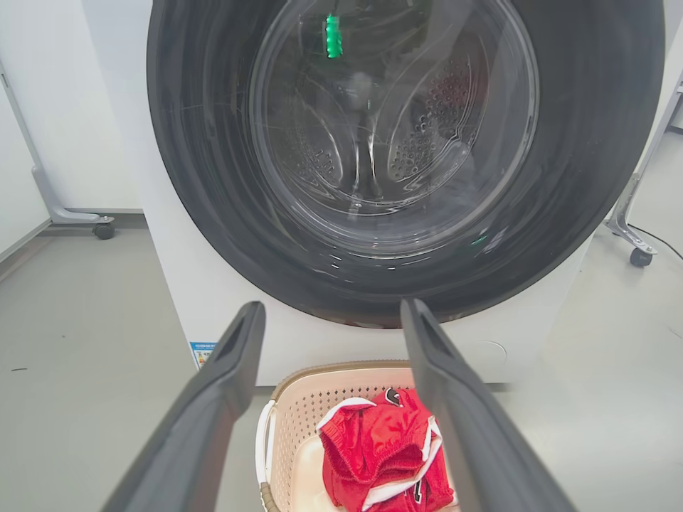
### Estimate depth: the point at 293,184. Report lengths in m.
0.454 m.

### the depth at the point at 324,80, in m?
0.411 m.

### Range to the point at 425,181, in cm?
46.7 cm.

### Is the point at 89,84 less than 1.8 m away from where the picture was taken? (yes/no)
Yes.

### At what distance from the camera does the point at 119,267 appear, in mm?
940 mm.

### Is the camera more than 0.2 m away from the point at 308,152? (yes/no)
Yes.

